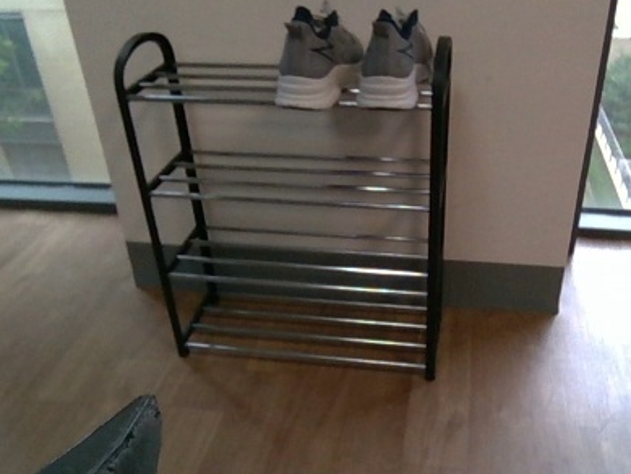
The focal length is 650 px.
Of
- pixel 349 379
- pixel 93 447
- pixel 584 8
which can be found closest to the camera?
pixel 93 447

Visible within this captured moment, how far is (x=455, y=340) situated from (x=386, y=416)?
9.04 inches

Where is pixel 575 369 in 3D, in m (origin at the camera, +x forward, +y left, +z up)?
(1.116, -0.468, -0.238)

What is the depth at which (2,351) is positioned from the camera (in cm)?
132.8

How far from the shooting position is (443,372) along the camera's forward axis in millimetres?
1141

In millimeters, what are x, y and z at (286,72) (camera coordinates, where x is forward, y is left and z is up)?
(943, 40, 234)

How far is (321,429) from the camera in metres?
1.060

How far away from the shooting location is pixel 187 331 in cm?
126.6

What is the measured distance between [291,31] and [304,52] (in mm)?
34

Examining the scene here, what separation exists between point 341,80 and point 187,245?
511mm

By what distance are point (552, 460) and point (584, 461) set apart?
0.163 ft

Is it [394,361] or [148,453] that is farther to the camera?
[394,361]

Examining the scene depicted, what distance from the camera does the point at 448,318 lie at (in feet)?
4.147

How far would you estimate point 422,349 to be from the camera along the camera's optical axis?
1.166m

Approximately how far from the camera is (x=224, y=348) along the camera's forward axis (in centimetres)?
122.5

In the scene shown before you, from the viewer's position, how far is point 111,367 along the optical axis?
125.5 centimetres

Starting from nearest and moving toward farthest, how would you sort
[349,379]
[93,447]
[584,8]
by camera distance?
[93,447] → [584,8] → [349,379]

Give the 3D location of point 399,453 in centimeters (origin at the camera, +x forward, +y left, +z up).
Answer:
(99.8, -13.3, -34.3)

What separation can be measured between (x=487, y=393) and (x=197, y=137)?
68.0cm

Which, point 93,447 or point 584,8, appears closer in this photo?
point 93,447

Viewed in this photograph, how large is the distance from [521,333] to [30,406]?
91.5 cm

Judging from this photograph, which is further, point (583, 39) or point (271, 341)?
point (271, 341)

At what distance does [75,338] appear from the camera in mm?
1343
